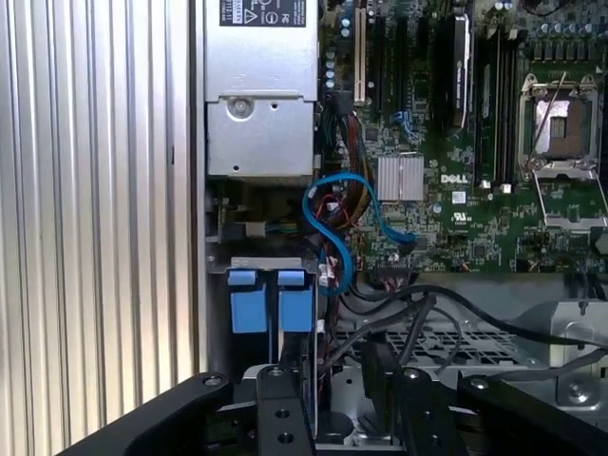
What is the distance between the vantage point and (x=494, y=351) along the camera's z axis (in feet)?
1.071

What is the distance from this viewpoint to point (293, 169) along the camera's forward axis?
22.2 cm

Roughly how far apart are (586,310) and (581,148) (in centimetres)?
16.5

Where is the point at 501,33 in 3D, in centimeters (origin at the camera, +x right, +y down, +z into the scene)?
(18.1, -18.3, 34.1)

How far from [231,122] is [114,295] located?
0.261m

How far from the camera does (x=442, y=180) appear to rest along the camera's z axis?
1.195ft

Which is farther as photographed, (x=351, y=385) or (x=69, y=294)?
(x=69, y=294)

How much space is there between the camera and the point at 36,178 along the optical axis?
0.379 metres

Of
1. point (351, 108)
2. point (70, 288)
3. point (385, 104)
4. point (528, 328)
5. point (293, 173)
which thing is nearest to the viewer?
point (293, 173)

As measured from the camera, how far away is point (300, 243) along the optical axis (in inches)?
12.80

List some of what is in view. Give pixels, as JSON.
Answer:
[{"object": "curled blue data cable", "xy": [345, 177]}]

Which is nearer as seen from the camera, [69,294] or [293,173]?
[293,173]

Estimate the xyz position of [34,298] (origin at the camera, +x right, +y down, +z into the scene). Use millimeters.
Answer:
(-279, 68, 387)

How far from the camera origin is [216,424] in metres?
0.106

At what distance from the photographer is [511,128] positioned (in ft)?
1.146

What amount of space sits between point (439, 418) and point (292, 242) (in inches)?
9.35

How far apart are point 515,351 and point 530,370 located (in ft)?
0.208

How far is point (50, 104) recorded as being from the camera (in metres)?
0.377
